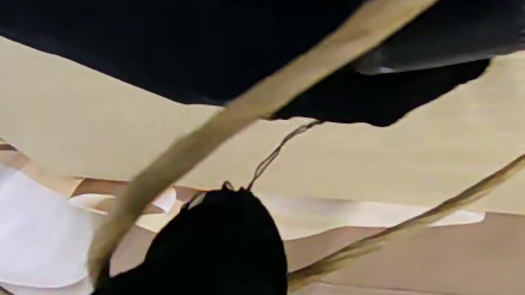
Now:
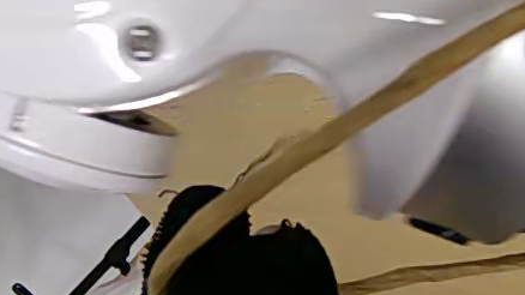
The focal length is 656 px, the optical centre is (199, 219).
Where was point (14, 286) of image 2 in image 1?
out of view
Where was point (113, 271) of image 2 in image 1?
out of view
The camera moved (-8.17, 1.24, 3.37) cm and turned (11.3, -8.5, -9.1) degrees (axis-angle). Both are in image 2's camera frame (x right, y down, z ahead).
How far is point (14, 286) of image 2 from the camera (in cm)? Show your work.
Match in image 1: out of view, so can't triangulate
Estimated depth: about 104.0 cm
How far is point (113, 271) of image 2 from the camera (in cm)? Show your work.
Match in image 1: out of view, so can't triangulate
Estimated depth: about 112.4 cm
